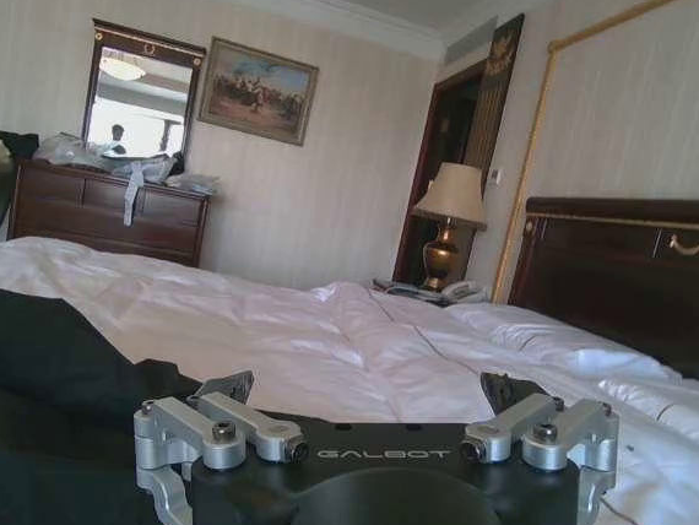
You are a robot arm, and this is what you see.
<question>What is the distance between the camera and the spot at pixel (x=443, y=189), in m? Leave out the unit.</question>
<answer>2.69</answer>
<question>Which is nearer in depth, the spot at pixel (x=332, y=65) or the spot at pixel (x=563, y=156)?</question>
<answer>spot at pixel (x=563, y=156)</answer>
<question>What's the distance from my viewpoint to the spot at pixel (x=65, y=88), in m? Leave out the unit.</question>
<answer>3.36</answer>
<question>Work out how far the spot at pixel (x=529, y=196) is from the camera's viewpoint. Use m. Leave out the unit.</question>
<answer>2.48</answer>
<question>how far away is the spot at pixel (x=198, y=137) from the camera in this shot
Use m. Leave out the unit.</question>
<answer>3.63</answer>
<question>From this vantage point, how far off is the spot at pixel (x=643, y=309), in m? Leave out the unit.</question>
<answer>1.65</answer>
